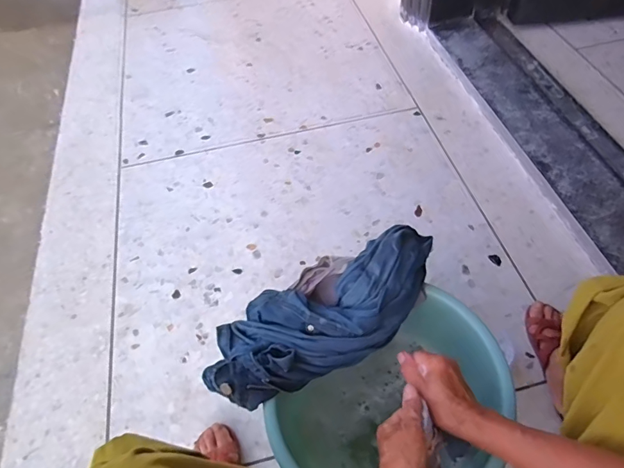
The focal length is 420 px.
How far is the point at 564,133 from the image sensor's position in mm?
1130

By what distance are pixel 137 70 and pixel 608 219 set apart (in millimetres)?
1546

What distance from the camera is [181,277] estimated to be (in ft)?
3.373

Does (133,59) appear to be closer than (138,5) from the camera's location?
Yes

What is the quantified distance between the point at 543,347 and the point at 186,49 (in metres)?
1.508

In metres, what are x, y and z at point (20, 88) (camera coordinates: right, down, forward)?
(-1.092, -0.550, 1.659)

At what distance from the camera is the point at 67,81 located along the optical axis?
1.568m

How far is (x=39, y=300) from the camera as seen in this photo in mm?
1033

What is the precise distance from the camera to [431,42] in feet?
4.838

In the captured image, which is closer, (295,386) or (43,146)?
(295,386)

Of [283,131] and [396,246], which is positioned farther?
[283,131]

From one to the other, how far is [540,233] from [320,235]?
0.542 m

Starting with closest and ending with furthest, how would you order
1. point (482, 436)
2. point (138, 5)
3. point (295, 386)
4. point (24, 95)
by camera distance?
point (482, 436) → point (295, 386) → point (24, 95) → point (138, 5)

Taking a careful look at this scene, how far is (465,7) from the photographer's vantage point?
156.3 centimetres

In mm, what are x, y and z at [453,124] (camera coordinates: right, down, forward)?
(430, -333, 1242)

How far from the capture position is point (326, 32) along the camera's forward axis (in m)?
1.573

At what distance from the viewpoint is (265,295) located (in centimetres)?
61.0

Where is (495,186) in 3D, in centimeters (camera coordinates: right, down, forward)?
(49.3, -12.6, 109.4)

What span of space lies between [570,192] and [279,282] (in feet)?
2.482

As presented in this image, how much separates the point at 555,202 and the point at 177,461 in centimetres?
101.3

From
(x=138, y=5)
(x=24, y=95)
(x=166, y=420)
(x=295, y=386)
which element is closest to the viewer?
(x=295, y=386)

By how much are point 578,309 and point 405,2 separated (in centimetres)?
135.9

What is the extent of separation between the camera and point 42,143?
4.753 ft
